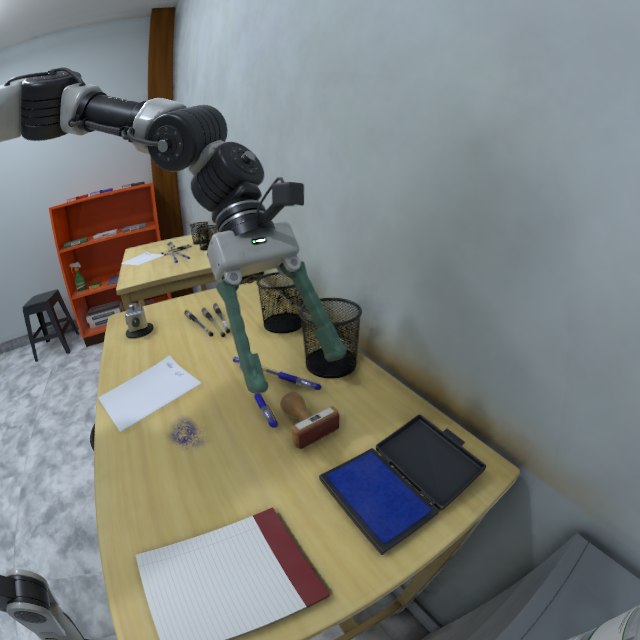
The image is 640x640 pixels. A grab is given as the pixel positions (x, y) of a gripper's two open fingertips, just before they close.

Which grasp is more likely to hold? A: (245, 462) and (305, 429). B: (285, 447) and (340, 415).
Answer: B

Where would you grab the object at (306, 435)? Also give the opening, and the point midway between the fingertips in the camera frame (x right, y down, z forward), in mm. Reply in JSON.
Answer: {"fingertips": [[286, 446], [345, 423]], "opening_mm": 78, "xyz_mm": [-4, 137, 359]}

